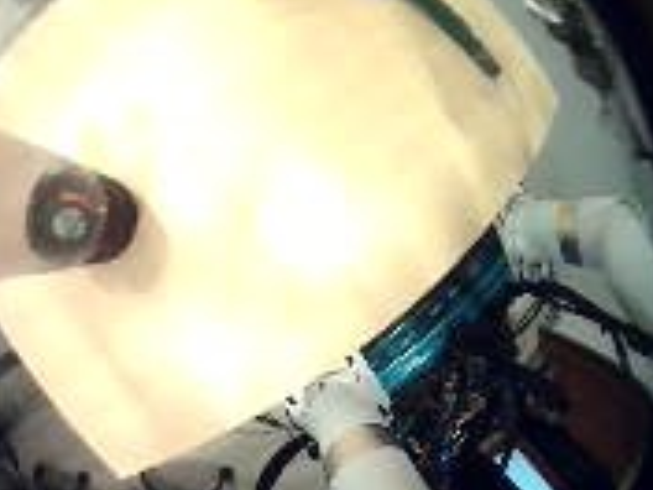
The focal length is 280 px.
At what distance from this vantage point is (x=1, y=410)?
1.978 ft

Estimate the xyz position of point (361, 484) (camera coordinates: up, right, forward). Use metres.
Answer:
(-0.221, 0.062, 0.230)

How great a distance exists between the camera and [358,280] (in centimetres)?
37.8

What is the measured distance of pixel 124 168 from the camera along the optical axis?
28.8 cm

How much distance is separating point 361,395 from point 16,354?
4.160 ft

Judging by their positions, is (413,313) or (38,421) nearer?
(413,313)

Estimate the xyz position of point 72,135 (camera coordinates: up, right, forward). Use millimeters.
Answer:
(174, -322, 263)

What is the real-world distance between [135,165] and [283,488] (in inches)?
60.76

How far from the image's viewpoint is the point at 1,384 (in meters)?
0.621

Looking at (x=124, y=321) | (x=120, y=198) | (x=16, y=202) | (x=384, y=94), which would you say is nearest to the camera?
(x=16, y=202)

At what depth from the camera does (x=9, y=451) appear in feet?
1.924

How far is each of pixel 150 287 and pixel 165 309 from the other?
36mm

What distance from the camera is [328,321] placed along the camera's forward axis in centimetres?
36.8

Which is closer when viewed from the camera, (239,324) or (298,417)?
(239,324)

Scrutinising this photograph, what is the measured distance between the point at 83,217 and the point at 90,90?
0.830ft

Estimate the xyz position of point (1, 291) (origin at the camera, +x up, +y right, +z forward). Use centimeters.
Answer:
(-6.0, -47.6, 21.7)

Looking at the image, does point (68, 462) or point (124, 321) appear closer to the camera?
point (124, 321)

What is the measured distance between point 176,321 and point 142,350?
68 mm

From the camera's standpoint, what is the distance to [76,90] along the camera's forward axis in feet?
0.862

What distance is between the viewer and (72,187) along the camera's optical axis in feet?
0.504

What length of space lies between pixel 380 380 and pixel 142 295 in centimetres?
39.3

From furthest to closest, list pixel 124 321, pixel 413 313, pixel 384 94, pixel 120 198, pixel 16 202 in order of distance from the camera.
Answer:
pixel 413 313 > pixel 384 94 > pixel 124 321 > pixel 120 198 > pixel 16 202

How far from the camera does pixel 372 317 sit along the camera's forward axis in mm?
386
